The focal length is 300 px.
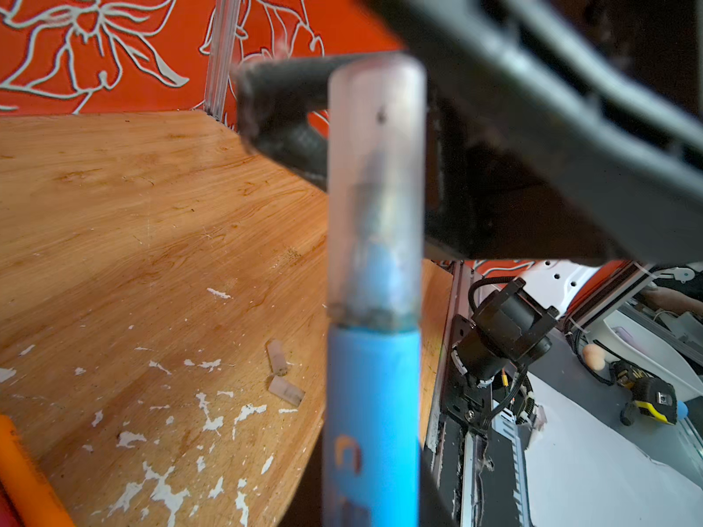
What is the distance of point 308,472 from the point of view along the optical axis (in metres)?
0.069

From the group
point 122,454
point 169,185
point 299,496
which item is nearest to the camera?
point 299,496

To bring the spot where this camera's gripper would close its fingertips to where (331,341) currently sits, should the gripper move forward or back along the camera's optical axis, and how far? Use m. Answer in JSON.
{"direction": "back", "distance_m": 0.043}

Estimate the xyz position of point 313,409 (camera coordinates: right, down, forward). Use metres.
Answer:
(-0.038, 0.142, 0.315)

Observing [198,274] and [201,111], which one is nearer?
[198,274]

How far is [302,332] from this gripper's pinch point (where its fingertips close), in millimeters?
292

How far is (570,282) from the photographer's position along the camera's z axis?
1.139 ft

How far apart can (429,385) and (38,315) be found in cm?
42.2

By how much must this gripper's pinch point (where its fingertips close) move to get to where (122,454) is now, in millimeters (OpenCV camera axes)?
(-175, 87, 139)

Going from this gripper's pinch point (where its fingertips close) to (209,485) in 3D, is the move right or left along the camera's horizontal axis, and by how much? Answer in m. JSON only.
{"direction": "left", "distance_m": 0.113}

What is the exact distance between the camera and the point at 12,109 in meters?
0.466

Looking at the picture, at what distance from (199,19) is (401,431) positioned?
2.823ft

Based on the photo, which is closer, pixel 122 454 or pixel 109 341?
pixel 122 454

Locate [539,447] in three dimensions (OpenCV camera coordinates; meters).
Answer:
(0.256, 0.233, 0.399)

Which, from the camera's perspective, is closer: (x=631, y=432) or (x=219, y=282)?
(x=219, y=282)

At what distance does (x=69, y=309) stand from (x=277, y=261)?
0.756 ft

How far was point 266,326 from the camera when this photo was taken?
36.3cm

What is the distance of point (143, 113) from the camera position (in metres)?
0.597

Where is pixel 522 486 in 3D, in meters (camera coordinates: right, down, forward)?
(0.201, 0.245, 0.349)

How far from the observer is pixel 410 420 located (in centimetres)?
5.1

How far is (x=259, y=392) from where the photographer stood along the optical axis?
1.003ft

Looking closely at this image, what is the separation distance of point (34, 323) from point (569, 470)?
61.8cm

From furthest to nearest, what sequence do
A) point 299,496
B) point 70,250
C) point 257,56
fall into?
point 257,56
point 70,250
point 299,496

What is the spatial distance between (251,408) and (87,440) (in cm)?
11.9

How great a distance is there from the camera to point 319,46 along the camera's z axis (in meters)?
0.640

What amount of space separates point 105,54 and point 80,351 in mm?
532

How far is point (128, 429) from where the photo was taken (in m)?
0.246
